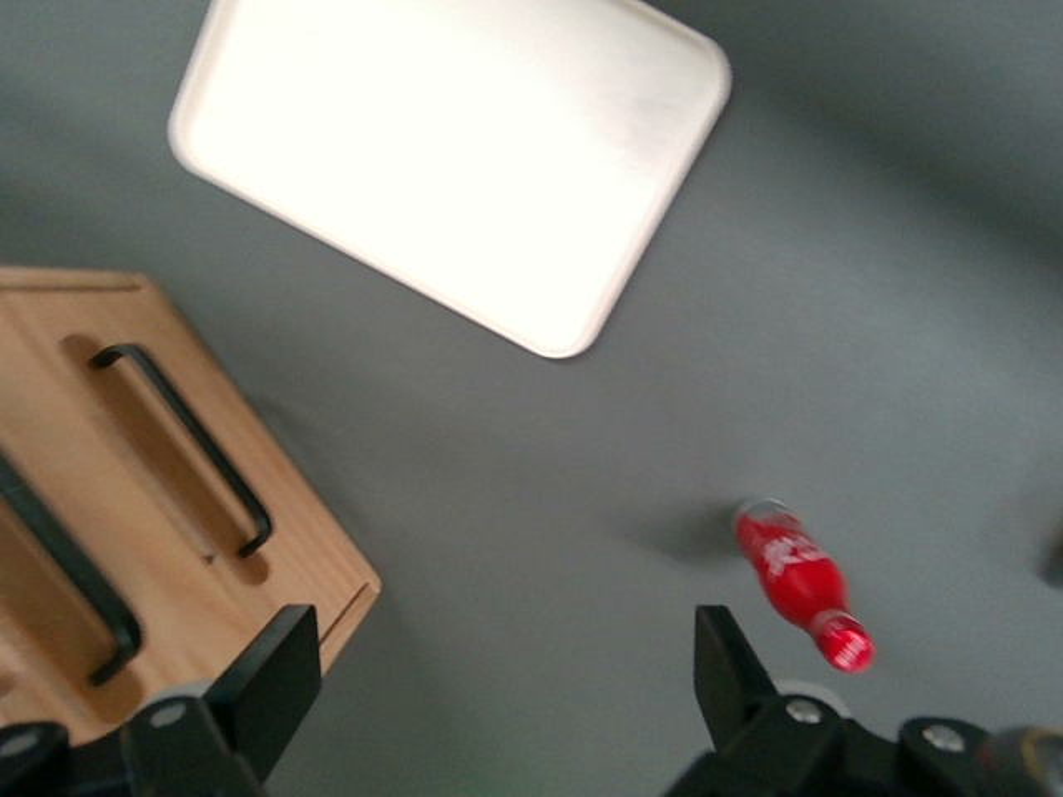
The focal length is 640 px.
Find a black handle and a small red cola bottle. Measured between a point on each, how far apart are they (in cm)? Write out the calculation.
Black handle: at (123, 349), depth ≈ 42.5 cm
Small red cola bottle: at (803, 581), depth ≈ 41.9 cm
Difference across the image ≈ 47.7 cm
Depth difference = 42.5 − 41.9 = 0.6 cm
Total distance = √(difference across the image² + depth difference²) = √(47.7² + 0.6²) = 47.7 cm
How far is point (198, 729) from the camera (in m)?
0.094
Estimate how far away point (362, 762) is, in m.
0.628
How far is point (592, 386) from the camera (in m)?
0.539
